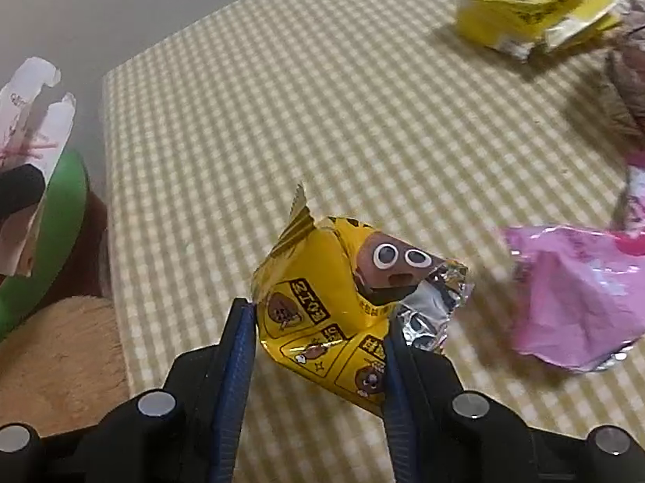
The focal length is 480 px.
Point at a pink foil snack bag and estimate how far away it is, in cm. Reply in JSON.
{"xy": [592, 290], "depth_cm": 14.5}
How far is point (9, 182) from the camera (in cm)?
17.7
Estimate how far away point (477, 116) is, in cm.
25.6
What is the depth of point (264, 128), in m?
0.302
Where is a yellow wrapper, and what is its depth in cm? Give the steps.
Location: (332, 286)
Edge pixels: (313, 381), (386, 234)
Apparent size = √((386 − 313)² + (381 − 234)²) = 164 px
Real size ≈ 4.2 cm
Depth = focal length × real size / apparent size = 480 × 4.2 / 164 = 12.3 cm
